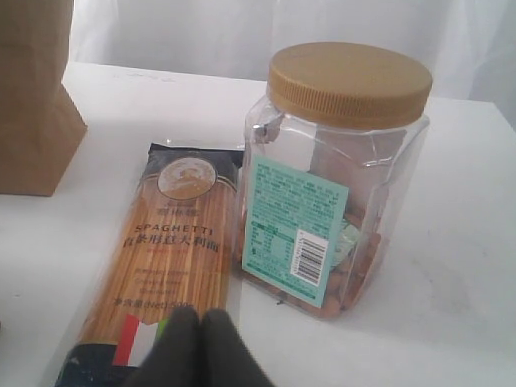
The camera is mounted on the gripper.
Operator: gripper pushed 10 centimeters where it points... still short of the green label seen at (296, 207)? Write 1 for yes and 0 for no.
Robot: 1
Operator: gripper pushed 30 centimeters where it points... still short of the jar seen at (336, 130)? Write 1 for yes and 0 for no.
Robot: 0
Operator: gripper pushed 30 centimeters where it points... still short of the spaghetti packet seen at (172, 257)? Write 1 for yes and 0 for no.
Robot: 0
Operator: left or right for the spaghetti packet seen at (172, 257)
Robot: Left, I think.
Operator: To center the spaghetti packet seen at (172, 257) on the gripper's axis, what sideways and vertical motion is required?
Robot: It's 1.7 centimeters left and 8.0 centimeters down.
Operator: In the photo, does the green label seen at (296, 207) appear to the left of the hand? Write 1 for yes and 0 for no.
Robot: 0
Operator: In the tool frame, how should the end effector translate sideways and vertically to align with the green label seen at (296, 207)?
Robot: Move the gripper 6.3 centimeters right and 3.3 centimeters down.
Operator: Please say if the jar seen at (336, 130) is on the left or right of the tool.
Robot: Easy: right.
